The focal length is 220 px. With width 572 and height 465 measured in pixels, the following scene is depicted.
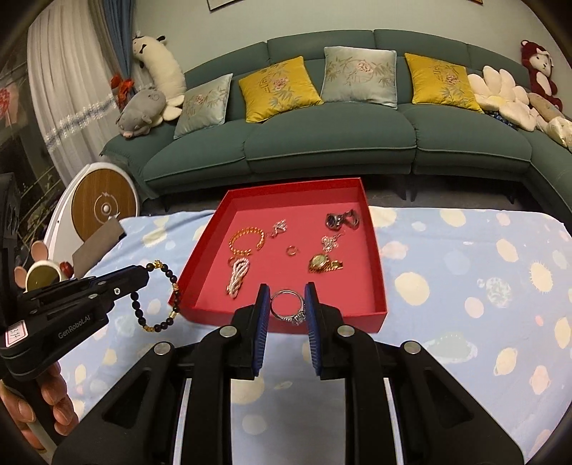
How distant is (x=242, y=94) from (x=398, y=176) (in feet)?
3.340

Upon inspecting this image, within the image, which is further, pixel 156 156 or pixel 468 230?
pixel 156 156

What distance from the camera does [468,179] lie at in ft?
3.012

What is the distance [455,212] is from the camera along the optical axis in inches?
11.62

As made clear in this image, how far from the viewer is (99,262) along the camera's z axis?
1.328 feet

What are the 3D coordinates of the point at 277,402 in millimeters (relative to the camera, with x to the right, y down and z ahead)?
(-9, 167, 169)

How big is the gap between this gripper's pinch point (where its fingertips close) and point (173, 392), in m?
0.088

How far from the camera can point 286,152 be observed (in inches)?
32.42

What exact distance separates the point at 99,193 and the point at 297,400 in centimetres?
127.3

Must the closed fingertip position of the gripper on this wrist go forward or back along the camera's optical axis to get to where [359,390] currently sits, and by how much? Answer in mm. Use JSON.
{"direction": "back", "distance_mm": 80}

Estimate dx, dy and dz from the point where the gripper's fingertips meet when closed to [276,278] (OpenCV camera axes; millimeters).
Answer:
(-15, 25, 160)

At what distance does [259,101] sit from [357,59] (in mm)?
591

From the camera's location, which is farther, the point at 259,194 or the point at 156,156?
the point at 156,156

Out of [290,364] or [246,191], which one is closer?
[290,364]

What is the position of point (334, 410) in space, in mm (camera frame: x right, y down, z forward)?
(45, 167, 152)

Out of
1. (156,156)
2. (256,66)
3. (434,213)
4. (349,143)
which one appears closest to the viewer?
(434,213)

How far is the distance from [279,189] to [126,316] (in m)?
0.351

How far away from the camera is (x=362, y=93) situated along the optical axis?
0.912m

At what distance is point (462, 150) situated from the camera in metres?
0.606

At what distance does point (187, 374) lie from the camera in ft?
0.208

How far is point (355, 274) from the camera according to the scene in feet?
0.871

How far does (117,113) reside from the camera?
108.5 cm

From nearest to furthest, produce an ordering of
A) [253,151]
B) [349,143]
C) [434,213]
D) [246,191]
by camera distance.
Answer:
1. [434,213]
2. [246,191]
3. [349,143]
4. [253,151]

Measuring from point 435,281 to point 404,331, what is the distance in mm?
81

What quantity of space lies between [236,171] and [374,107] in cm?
70.8

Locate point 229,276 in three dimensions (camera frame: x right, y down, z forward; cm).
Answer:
(-8.1, 6.4, 30.5)

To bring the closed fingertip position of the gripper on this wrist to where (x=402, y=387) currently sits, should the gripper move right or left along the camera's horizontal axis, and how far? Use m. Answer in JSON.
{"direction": "right", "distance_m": 0.038}
